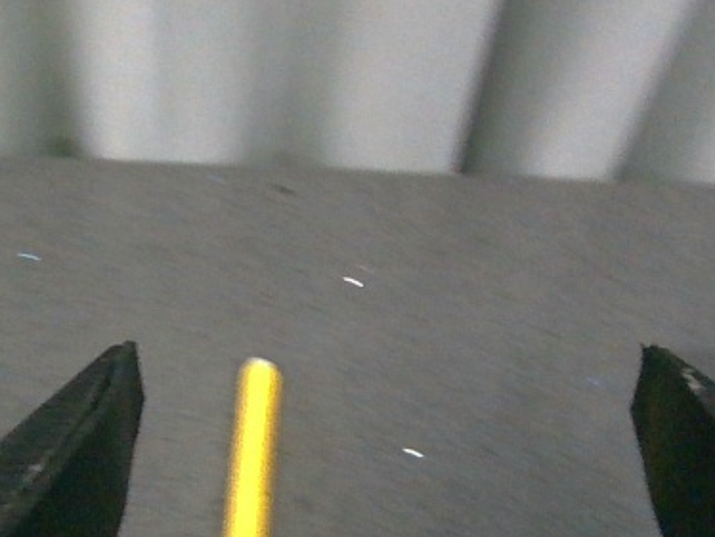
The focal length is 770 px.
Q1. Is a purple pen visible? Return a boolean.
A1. false

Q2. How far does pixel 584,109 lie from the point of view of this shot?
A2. 0.569 m or so.

